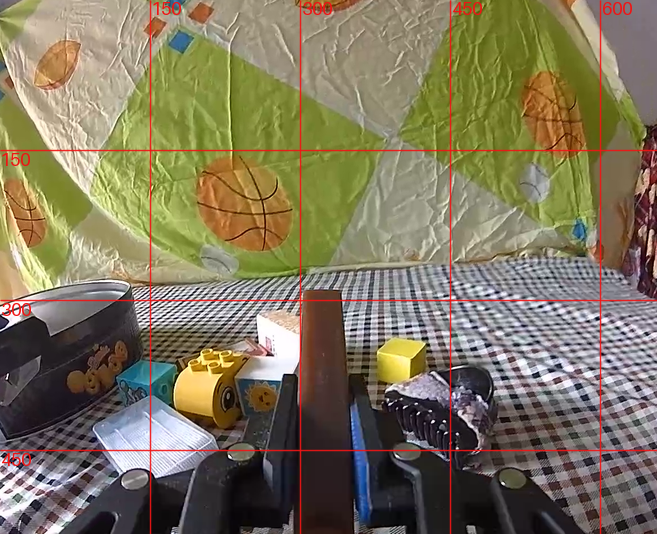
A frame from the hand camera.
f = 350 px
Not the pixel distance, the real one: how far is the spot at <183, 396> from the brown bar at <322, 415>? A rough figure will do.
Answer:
0.14 m
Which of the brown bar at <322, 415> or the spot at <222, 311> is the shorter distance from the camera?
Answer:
the brown bar at <322, 415>
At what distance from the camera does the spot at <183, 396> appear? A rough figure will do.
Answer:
0.20 m
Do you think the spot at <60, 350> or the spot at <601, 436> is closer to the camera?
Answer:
the spot at <601, 436>
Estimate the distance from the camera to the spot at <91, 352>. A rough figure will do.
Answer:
0.23 m
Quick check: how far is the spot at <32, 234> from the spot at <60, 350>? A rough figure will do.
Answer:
0.56 m
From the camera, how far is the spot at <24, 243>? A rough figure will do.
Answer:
0.54 m
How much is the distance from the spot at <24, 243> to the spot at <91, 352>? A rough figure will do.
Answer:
0.57 m
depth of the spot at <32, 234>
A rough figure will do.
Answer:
0.54 m
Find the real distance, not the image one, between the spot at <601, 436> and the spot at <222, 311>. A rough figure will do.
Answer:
0.43 m
